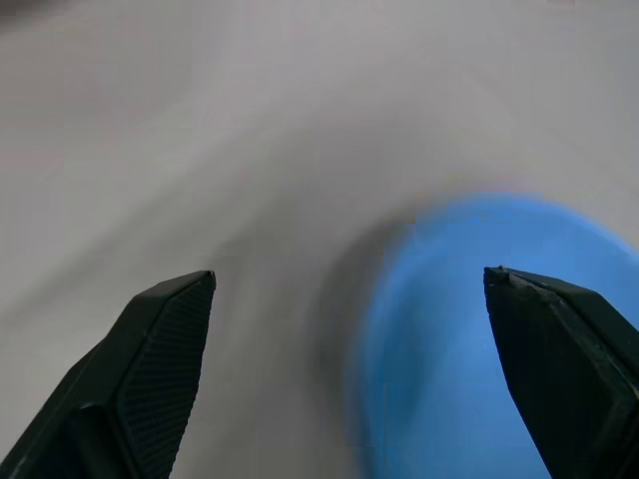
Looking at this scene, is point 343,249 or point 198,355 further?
point 343,249

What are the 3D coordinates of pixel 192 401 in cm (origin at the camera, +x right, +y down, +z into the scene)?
(-2.6, 3.5, 8.4)

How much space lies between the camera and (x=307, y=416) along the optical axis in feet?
0.441

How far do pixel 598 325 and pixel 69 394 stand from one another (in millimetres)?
86

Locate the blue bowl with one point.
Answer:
(478, 339)

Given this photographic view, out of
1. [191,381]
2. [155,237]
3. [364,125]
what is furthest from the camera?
[364,125]

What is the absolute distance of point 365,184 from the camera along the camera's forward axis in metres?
0.193

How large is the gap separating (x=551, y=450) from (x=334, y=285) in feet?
0.335

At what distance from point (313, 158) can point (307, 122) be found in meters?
0.021

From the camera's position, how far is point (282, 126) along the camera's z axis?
19.2 cm

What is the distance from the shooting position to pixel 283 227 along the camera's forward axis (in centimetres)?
17.1

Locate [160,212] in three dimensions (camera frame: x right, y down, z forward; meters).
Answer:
(-0.061, -0.011, 0.156)

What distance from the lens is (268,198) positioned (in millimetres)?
174

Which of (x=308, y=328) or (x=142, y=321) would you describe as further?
(x=308, y=328)

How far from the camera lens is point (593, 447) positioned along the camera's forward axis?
0.061 m

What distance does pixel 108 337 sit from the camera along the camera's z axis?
0.221 feet

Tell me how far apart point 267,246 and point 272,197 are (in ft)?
0.080

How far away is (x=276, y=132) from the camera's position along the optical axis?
0.622 feet
